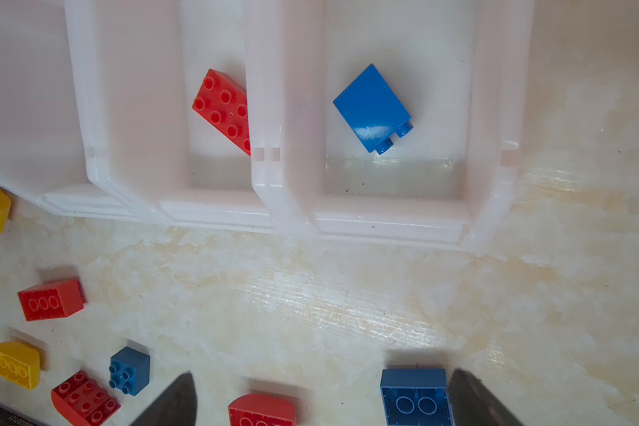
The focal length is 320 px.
Between the blue brick at pixel (415,402) and the red lego at pixel (262,416), the one farther from the gripper's fingertips is the red lego.
The horizontal direction the blue lego at pixel (367,104) must move in the image to reach the red lego at pixel (262,416) is left.
Vertical direction in the photo, the blue lego at pixel (367,104) to the blue brick at pixel (415,402): down.
